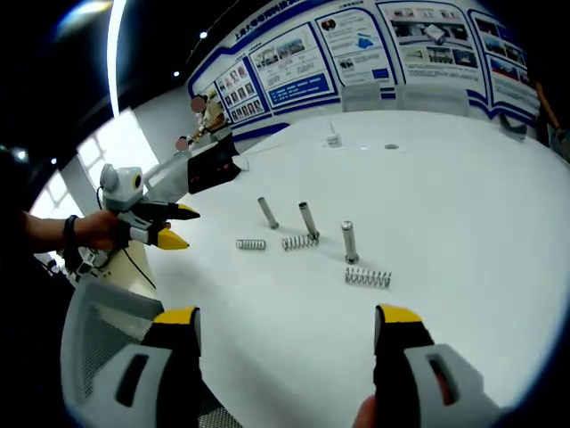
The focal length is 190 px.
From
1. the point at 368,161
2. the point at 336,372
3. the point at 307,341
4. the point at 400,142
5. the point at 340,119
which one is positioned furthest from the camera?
the point at 340,119

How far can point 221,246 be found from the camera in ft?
1.08

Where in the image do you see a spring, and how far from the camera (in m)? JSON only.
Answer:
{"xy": [367, 277], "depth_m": 0.185}

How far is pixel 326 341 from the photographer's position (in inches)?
5.91

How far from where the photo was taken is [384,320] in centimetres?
8.4

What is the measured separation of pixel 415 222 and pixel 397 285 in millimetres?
103

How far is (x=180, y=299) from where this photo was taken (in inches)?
10.03

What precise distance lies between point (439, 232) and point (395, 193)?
4.22 inches

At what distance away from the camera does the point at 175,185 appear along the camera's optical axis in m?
1.23

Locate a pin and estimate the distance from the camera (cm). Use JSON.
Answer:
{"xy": [347, 242], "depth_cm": 19.2}

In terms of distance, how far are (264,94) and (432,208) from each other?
301.0 cm

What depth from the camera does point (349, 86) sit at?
1.54m

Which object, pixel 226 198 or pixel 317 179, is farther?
pixel 226 198

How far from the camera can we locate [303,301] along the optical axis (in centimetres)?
19.5

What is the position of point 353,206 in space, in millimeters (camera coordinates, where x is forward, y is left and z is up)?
(289, -104, 23)

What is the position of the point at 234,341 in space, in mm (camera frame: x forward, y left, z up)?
(178, 62, -138)

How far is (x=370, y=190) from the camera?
0.30 metres

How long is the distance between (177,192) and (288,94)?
80.29 inches

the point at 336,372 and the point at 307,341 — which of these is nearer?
the point at 336,372
